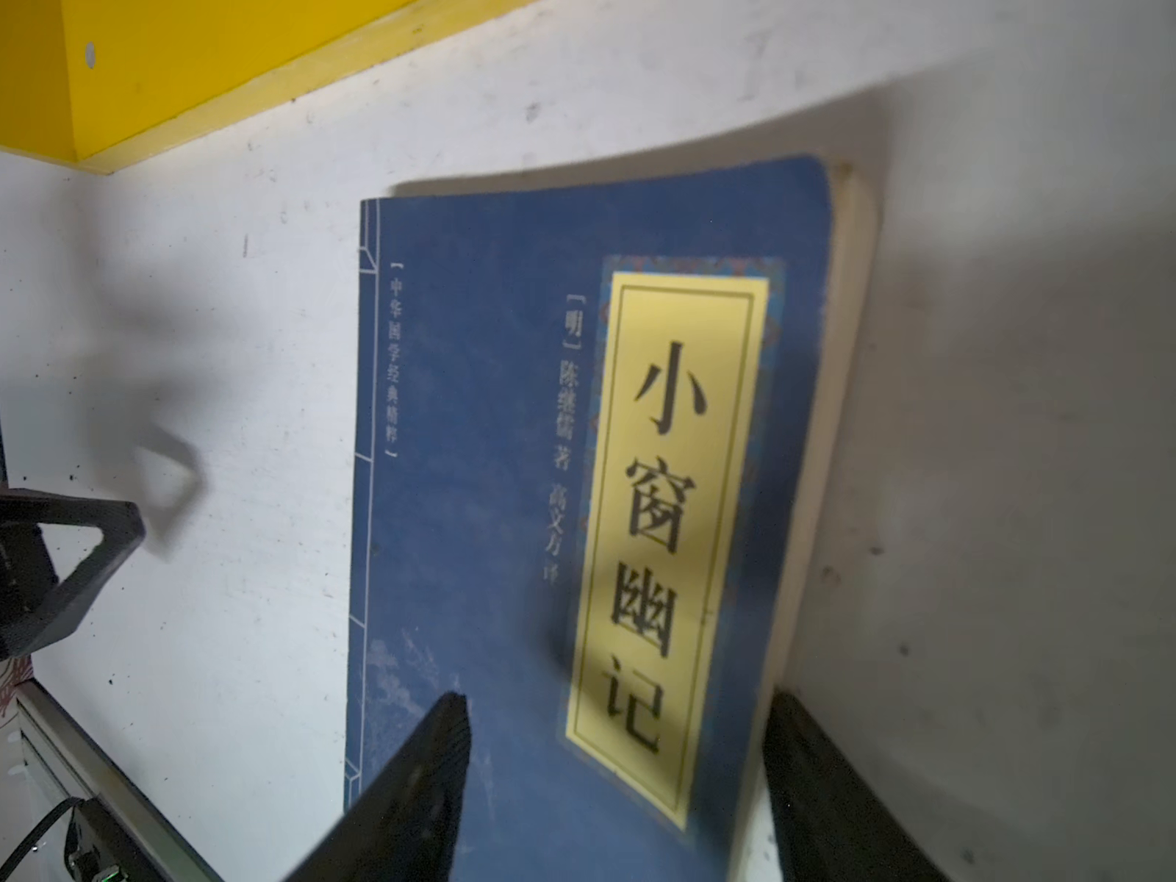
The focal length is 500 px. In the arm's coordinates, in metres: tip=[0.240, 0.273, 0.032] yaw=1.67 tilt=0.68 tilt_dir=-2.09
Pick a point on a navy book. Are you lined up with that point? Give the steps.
Navy book: at (478, 535)
Going straight down, the gripper lands at: (623, 704)
Error right in the picture ~ -0.041 m
Error up in the picture ~ 0.025 m
Picture right, in the arm's axes = (cos(yaw), sin(yaw)) = (cos(1.67), sin(1.67)) = (-0.099, 0.995)
Picture up, in the arm's axes = (-sin(yaw), cos(yaw)) = (-0.995, -0.099)
Move = error right * picture right + error up * picture up = -0.041 * (-0.099, 0.995) + 0.025 * (-0.995, -0.099) = (-0.021, -0.043) m
New position = tip + move = (0.240, 0.273) + (-0.021, -0.043) = (0.219, 0.230) m
Distance to move = sqrt((-0.021)**2 + (-0.043)**2) = 0.048 m
Lined up (within 0.02 m)? 0.048 >= 0.02, so no
